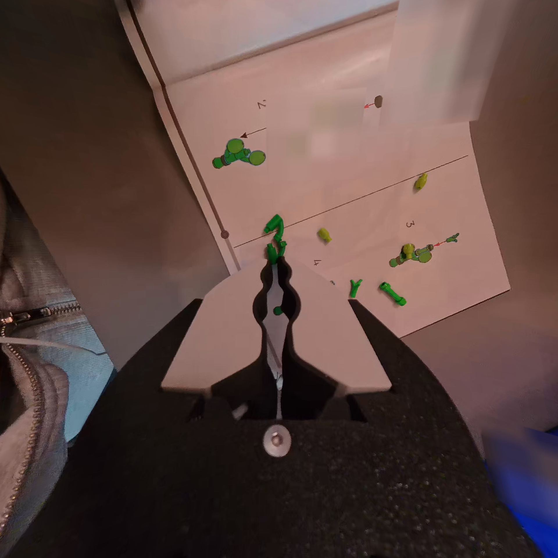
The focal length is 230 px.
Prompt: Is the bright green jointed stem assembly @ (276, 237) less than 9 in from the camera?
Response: yes

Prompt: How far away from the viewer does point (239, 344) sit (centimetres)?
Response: roughly 7.5 cm

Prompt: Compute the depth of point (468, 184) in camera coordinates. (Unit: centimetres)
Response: roughly 15.5 cm

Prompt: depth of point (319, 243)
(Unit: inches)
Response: roughly 5.9 in

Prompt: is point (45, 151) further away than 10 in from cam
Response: no

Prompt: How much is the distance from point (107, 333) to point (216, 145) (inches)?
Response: roughly 5.1 in

